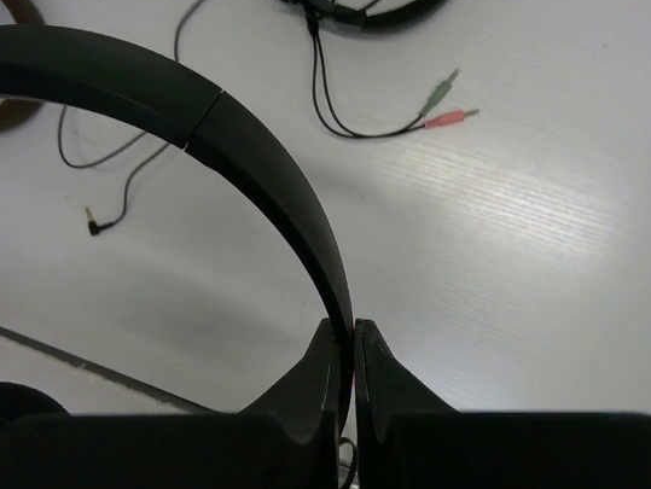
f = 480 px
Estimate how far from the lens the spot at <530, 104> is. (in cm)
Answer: Close to 37.6 cm.
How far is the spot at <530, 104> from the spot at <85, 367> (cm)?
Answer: Around 48.1 cm.
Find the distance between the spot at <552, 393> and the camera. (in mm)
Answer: Depth: 396 mm.
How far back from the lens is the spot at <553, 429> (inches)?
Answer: About 1.2 in.
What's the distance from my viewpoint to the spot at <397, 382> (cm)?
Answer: The camera is 9.1 cm from the spot at <397, 382>.
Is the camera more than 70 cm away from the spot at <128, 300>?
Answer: no
